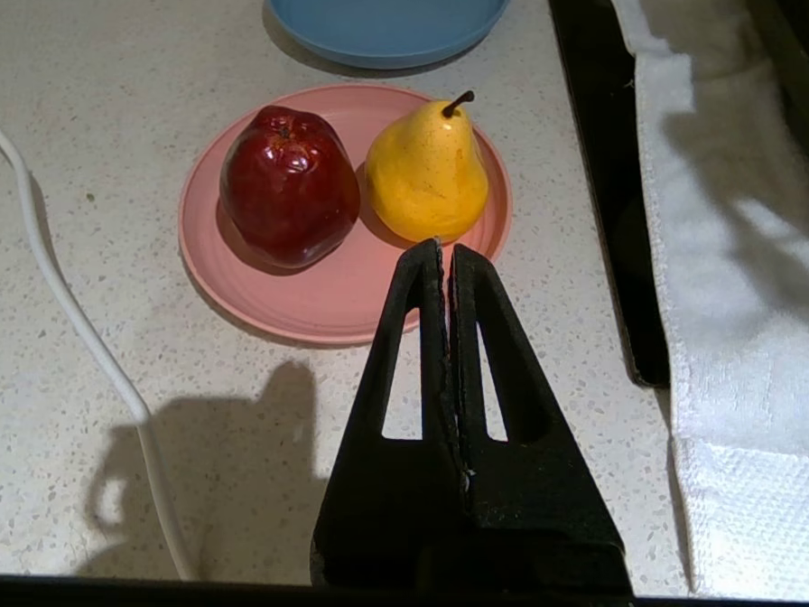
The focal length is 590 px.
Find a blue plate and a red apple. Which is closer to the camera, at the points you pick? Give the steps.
Blue plate: at (381, 12), depth ~ 49.4 cm
Red apple: at (289, 188), depth ~ 29.6 cm
Depths: 29.6 < 49.4
Closer to the camera: red apple
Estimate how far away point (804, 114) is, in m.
0.35
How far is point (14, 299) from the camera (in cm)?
35.2
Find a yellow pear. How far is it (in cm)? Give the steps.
Position in the image: (425, 172)
Opposite edges: (366, 181), (481, 162)
Size in the image = sqrt((481 - 366)**2 + (181 - 162)**2) = 117 px
Real size ~ 6.6 cm
Depth = focal length * real size / size in the image = 590 * 6.6 / 117 = 33.3 cm
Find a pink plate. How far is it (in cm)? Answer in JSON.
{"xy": [317, 305], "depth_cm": 34.2}
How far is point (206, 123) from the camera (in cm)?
43.0
